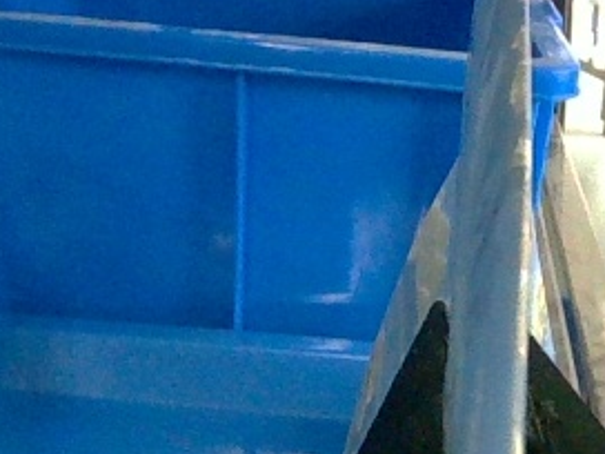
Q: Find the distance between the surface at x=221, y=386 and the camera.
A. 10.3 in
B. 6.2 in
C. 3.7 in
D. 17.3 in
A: D
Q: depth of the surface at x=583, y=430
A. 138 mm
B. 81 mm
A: B
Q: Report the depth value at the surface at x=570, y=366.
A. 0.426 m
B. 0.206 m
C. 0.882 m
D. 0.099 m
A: A
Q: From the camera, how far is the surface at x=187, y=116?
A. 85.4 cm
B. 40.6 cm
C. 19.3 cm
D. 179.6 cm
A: B
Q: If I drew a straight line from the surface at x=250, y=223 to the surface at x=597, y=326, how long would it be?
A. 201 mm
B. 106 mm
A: A
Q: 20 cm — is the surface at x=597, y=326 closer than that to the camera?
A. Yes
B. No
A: B
